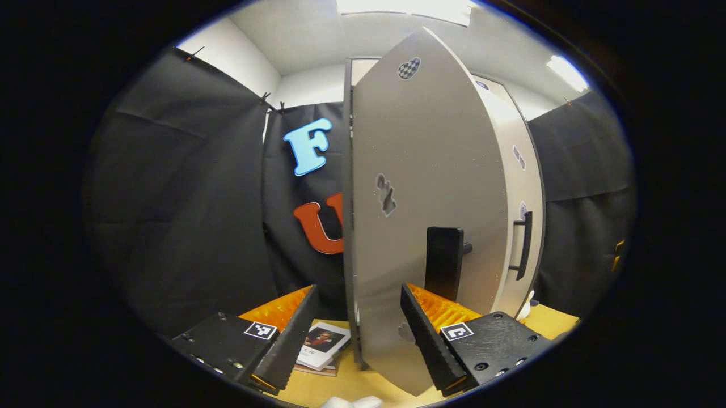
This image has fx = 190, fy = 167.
- Camera distance of pixel (300, 127)? Use cm. Number only.
= 87.6
- Between pixel (244, 149) and pixel (245, 258), how far is it? Use cm. Number only.
= 55.1
- Please tell me the depth of pixel (385, 186) as seen from the camera. Use cm. Number only.
= 25.0
- Measure how far pixel (344, 173) and pixel (370, 106) are from each other. Use cm. Number only.
= 14.8
